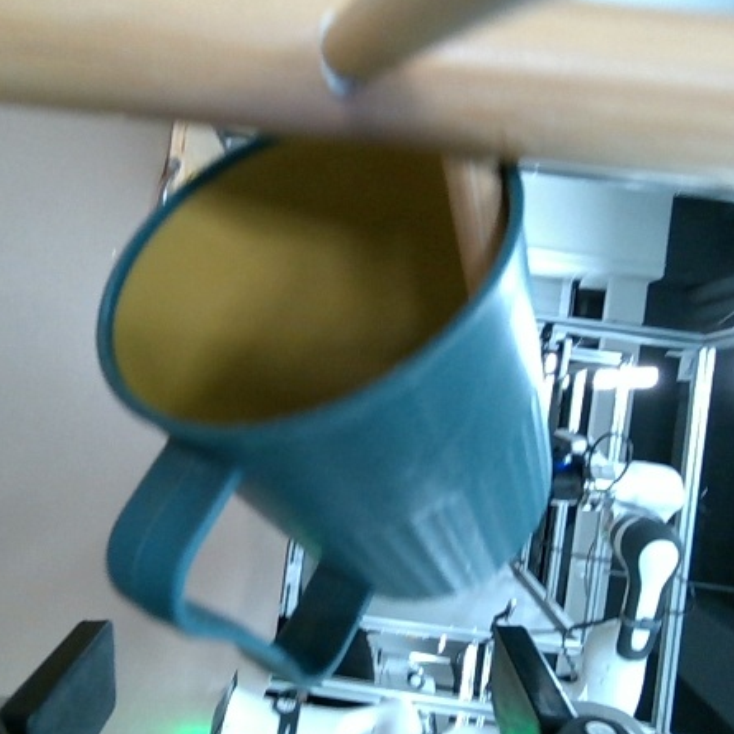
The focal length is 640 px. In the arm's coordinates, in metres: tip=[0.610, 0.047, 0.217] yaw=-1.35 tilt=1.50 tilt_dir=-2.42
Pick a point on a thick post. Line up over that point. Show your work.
Thick post: pixel (312, 55)
Spot straight below the gripper: (308, 633)
Gap right in the image ≈ 0.072 m
Gap up in the image ≈ 0.112 m
Image right, in the arm's axes = (cos(yaw), sin(yaw)) = (cos(-1.35), sin(-1.35)) = (0.219, -0.976)
Image up, in the arm's axes = (-sin(yaw), cos(yaw)) = (0.976, 0.219)
Move = gap right × image right + gap up × image up = 0.072 × (0.219, -0.976) + 0.112 × (0.976, 0.219) = (0.125, -0.046) m
New position = tip + move = (0.610, 0.047) + (0.125, -0.046) = (0.735, 0.001) m
Length of the move = √(0.125² + (-0.046)²) = 0.133 m
Lined up before moving (within 0.02 m)? 0.133 ≥ 0.02, so no
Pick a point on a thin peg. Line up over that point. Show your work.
Thin peg: pixel (477, 220)
Spot straight below the gripper: (308, 633)
Gap right in the image ≈ 0.068 m
Gap up in the image ≈ 0.084 m
Image right, in the arm's axes = (cos(yaw), sin(yaw)) = (cos(-1.35), sin(-1.35)) = (0.219, -0.976)
Image up, in the arm's axes = (-sin(yaw), cos(yaw)) = (0.976, 0.219)
Move = gap right × image right + gap up × image up = 0.068 × (0.219, -0.976) + 0.084 × (0.976, 0.219) = (0.097, -0.048) m
New position = tip + move = (0.610, 0.047) + (0.097, -0.048) = (0.707, -0.001) m
Length of the move = √(0.097² + (-0.048)²) = 0.108 m
Lined up before moving (within 0.02 m)? 0.108 ≥ 0.02, so no
